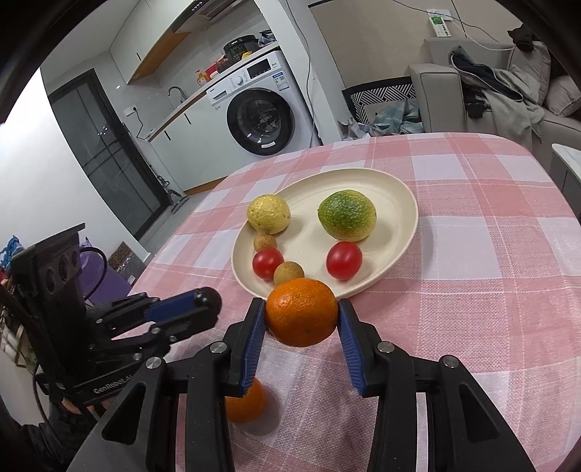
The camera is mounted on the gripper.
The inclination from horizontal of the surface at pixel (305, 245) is 1 deg.
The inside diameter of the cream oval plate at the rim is 187 mm.
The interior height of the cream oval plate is 24 mm.
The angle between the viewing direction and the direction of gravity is 54 deg.
